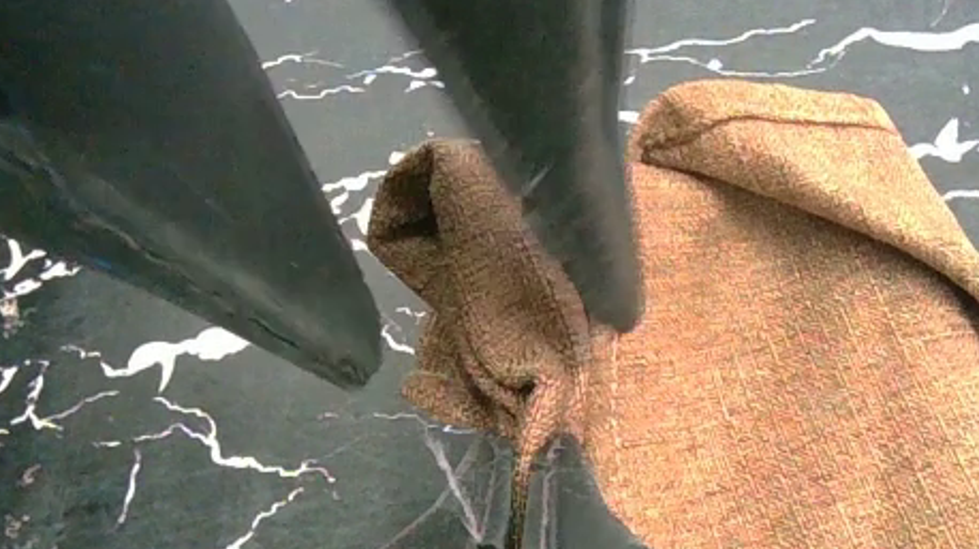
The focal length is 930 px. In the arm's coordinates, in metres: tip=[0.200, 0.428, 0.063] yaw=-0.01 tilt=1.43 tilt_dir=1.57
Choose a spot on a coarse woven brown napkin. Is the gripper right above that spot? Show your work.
Coarse woven brown napkin: at (802, 419)
Where the gripper would land: (525, 452)
Gap right in the image ≈ 0.050 m
Gap up in the image ≈ 0.017 m
Image right, in the arm's axes = (cos(yaw), sin(yaw)) = (cos(-0.01), sin(-0.01)) = (1.000, -0.010)
Image up, in the arm's axes = (-sin(yaw), cos(yaw)) = (0.010, 1.000)
Move = gap right · image right + gap up · image up = 0.050 · (1.000, -0.010) + 0.017 · (0.010, 1.000) = (0.050, 0.017) m
Target = tip + move = (0.200, 0.428) + (0.050, 0.017) = (0.250, 0.445) m
Length of the move = √(0.050² + 0.017²) = 0.053 m
Lined up (within 0.02 m)? 0.053 ≥ 0.02, so no
